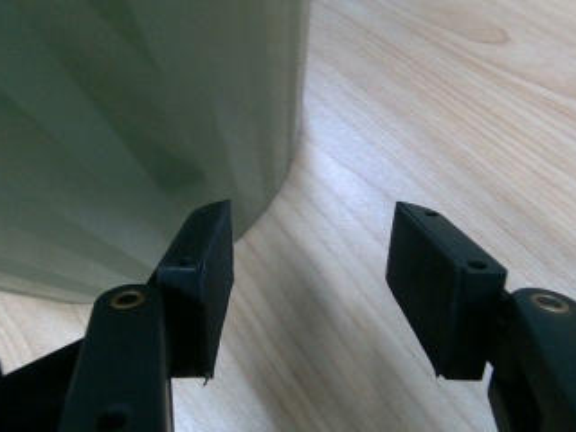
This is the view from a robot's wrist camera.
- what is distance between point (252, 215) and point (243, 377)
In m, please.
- 0.057 metres
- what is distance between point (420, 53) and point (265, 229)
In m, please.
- 0.109 metres
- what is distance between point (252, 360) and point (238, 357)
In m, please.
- 0.005 metres
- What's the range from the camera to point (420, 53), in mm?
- 180 millimetres
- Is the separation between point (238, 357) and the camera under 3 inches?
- no
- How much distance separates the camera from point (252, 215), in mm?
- 148 millimetres
